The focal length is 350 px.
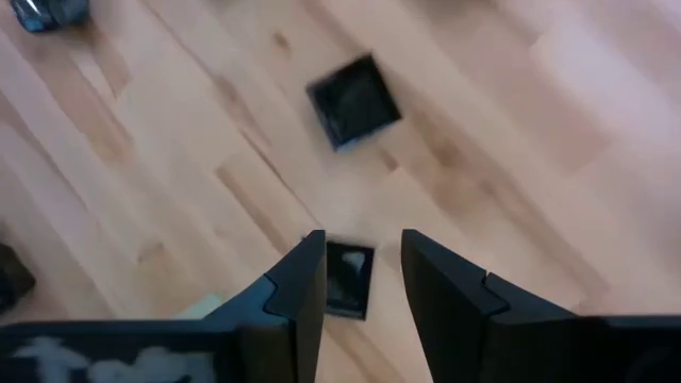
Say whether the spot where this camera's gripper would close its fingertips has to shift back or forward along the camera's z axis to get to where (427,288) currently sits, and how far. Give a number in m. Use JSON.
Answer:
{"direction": "back", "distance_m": 0.023}

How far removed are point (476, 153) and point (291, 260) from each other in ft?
0.773

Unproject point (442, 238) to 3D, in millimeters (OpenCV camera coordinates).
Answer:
(84, 41, 286)

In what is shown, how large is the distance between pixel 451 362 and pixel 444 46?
268mm

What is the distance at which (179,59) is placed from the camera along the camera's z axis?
33.3 cm

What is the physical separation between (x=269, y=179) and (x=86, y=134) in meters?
0.207

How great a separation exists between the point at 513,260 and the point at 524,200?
0.048 metres

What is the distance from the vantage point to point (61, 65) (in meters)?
0.361

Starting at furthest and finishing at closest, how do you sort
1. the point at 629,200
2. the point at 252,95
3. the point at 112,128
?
the point at 112,128, the point at 252,95, the point at 629,200

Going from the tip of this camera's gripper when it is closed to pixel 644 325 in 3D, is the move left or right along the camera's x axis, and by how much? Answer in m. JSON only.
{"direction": "right", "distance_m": 0.022}

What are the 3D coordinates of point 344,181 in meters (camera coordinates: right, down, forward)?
(0.004, -0.007, 0.302)

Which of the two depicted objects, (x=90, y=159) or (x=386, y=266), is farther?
(x=90, y=159)

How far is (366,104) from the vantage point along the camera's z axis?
0.948 feet

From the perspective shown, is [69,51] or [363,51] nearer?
[363,51]

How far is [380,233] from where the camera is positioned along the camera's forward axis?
11.64 inches

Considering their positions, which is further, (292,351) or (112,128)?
(112,128)

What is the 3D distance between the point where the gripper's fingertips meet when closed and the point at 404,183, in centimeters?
18.9

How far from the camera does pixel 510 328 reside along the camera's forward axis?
56 millimetres

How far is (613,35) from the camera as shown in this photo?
0.852 ft

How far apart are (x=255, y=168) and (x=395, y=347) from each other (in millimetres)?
198

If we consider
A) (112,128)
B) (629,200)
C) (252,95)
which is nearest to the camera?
(629,200)

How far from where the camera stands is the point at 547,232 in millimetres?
270

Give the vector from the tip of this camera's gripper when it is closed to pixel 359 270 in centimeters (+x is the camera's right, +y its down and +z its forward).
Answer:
(0.6, 5.0, 18.1)

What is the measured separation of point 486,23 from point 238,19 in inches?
8.57

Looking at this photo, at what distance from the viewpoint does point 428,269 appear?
8.5 cm

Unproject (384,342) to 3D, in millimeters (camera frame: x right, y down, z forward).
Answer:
(39, 131, 295)

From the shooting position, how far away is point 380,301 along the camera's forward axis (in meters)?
0.296
